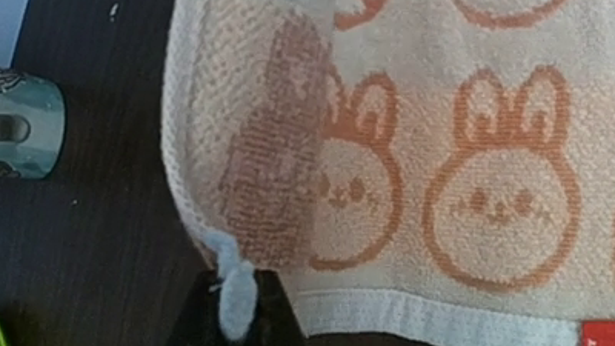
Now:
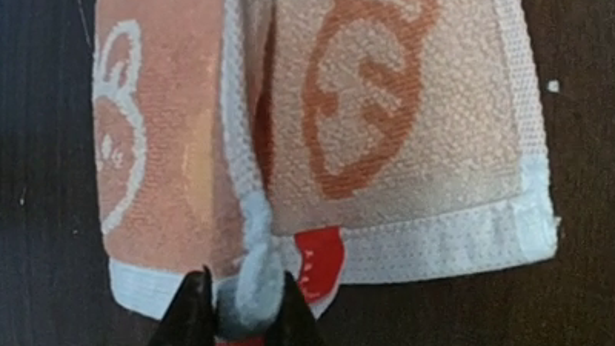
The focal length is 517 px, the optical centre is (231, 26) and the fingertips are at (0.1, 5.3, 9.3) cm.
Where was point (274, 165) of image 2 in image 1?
[573, 248]
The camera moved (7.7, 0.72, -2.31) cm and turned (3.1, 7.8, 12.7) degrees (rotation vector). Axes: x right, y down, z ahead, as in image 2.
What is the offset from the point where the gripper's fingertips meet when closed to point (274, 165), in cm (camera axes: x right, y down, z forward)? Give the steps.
Match in image 1: (573, 248)
Lens distortion: too large to triangulate
Estimated depth ≈ 14.3 cm
Right of the camera ≈ 1.2 cm
Down from the camera ≈ 4.0 cm
Offset = (right, down, depth) − fingertips = (1.2, 4.0, 14.3) − (0.1, 5.3, 9.3) = (1.1, -1.3, 5.0) cm
Is that point where the fingertips would close? no
